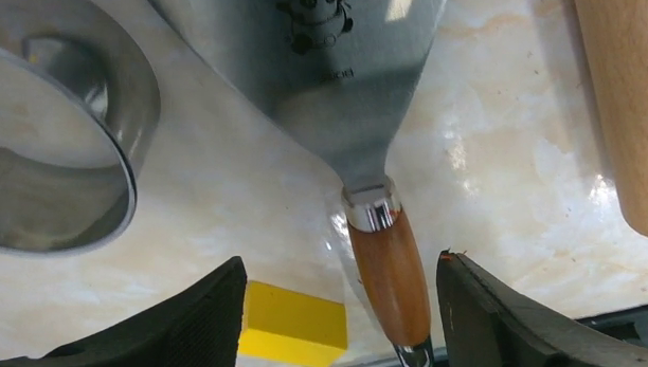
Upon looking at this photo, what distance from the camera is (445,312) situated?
13.8 centimetres

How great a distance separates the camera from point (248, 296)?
0.20 m

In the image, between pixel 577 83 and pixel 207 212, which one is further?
pixel 207 212

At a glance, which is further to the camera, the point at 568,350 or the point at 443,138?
the point at 443,138

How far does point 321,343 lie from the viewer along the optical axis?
0.682 feet

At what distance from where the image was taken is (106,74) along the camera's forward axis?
117 mm

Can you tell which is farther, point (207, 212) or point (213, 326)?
point (207, 212)

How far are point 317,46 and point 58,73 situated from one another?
0.194ft

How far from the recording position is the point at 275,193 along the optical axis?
0.17 metres

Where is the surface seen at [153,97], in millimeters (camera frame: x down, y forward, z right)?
(-25, 138, -50)

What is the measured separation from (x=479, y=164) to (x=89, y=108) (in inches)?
4.80

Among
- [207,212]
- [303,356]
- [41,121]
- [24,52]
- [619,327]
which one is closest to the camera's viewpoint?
[24,52]

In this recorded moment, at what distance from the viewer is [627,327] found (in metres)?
0.25

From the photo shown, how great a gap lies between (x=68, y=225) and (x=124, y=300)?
0.08m

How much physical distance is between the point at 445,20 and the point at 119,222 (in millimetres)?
104

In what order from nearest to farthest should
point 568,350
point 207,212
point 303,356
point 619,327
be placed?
point 568,350, point 207,212, point 303,356, point 619,327

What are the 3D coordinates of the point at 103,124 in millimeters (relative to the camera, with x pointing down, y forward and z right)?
(-13, 104, -48)

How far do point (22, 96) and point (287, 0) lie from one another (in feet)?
0.28

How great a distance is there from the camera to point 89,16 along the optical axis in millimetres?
122

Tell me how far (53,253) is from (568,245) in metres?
0.20

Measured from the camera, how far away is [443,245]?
194mm

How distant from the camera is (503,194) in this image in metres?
0.17

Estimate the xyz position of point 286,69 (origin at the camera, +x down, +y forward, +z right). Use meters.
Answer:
(-0.030, 0.124, -0.010)
